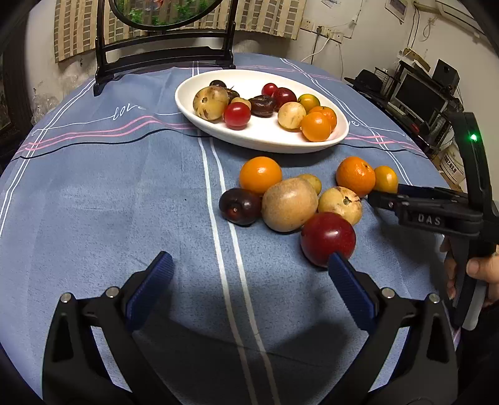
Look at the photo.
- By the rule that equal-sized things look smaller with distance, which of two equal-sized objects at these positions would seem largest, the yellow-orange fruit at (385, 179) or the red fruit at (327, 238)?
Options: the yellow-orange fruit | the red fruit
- the red fruit
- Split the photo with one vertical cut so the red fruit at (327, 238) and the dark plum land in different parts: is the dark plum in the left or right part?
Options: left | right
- left
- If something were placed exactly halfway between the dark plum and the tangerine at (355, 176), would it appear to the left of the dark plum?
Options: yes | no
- no
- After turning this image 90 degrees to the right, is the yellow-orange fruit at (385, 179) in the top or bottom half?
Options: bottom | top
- bottom
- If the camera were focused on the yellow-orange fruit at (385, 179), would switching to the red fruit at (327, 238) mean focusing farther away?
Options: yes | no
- no
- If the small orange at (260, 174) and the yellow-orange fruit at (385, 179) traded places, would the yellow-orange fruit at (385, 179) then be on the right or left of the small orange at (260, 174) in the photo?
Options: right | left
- left
